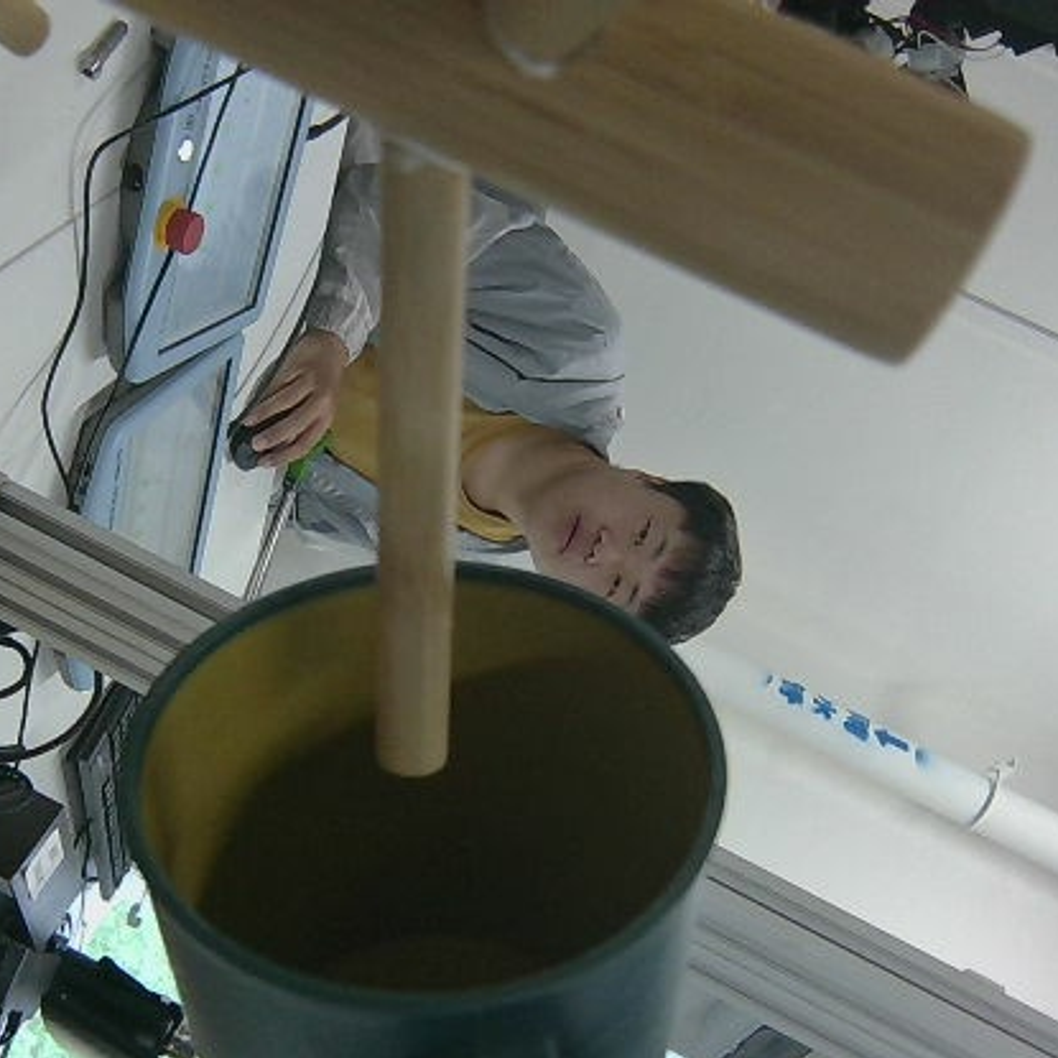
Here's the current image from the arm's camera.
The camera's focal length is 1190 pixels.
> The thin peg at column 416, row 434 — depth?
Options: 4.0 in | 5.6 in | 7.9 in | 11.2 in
5.6 in
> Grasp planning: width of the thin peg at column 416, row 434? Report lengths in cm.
1.0 cm.
